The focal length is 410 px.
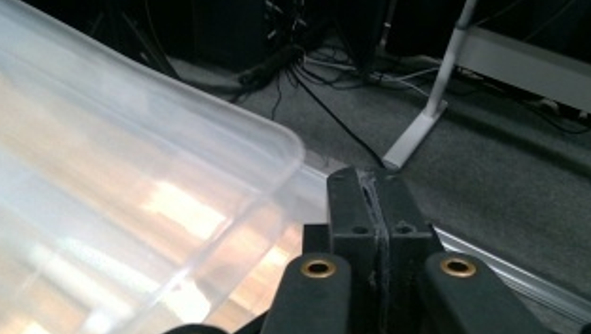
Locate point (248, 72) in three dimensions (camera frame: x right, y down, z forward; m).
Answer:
(-0.175, -0.356, 1.573)

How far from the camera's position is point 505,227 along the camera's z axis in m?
1.186

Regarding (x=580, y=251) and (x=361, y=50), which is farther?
(x=361, y=50)

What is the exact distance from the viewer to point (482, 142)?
1476 millimetres

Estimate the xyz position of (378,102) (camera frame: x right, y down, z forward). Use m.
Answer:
(0.332, -0.255, 1.613)

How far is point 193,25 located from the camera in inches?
60.45

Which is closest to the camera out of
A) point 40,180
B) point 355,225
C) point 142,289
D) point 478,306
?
point 478,306

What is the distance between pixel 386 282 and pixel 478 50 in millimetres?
1439

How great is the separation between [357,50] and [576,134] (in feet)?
3.098

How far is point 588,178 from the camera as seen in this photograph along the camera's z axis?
137.4 cm

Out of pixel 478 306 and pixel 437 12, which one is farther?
pixel 437 12

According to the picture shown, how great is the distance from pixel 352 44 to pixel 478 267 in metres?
1.732

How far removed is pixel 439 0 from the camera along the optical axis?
5.236 feet

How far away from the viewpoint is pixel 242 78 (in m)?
1.574

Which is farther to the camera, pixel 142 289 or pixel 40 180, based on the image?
pixel 40 180

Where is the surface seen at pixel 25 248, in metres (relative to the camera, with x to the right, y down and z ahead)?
(-0.183, 0.056, 0.293)

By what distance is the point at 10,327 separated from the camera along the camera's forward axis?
253 millimetres

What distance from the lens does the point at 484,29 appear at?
130.3 centimetres

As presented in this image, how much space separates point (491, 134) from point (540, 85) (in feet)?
0.900

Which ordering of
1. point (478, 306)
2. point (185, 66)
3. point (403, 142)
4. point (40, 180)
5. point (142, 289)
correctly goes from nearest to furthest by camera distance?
point (478, 306)
point (142, 289)
point (40, 180)
point (403, 142)
point (185, 66)

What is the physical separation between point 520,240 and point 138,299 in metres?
1.175

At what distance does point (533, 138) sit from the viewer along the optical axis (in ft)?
4.959

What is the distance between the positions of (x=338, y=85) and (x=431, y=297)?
165.6 cm
